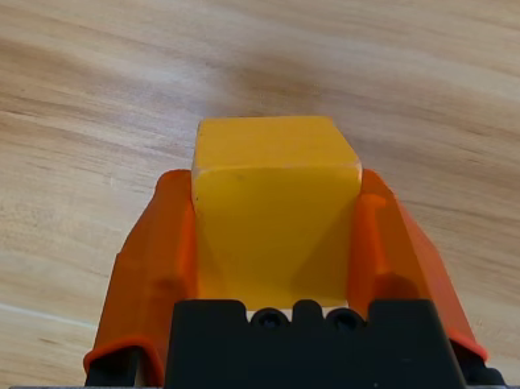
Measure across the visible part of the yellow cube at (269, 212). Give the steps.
Physical size ~ 3.9 cm
Endpoints: (196, 214), (352, 210)
Size in the image = sqrt((352 - 196)**2 + (214 - 210)**2) = 156 px
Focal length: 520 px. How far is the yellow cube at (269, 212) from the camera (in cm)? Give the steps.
Depth = focal length * physical size / size in the image = 520 * 3.9 / 156 = 13.0 cm
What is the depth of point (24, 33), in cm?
21.6
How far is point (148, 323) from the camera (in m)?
0.095
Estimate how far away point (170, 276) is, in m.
0.105
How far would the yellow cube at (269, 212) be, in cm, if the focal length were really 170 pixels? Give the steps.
Depth = focal length * physical size / size in the image = 170 * 3.9 / 156 = 4.2 cm
